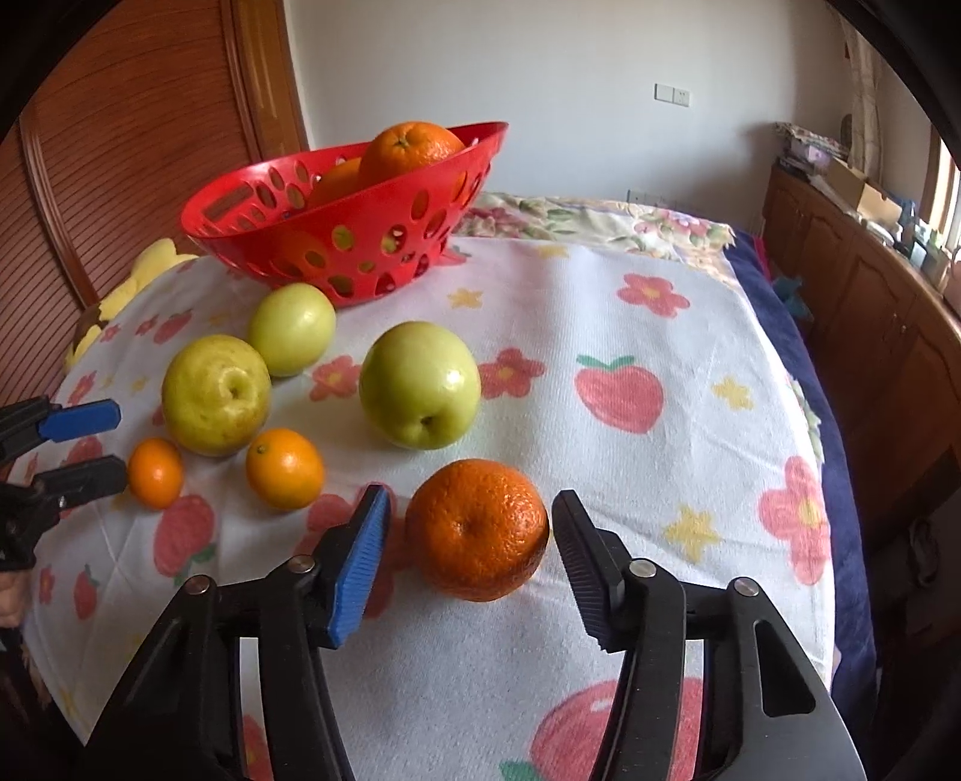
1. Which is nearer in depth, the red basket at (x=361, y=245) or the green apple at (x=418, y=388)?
The green apple.
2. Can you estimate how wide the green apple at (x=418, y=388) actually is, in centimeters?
4.9 cm.
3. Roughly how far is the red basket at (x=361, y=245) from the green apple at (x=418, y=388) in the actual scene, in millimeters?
96 mm.
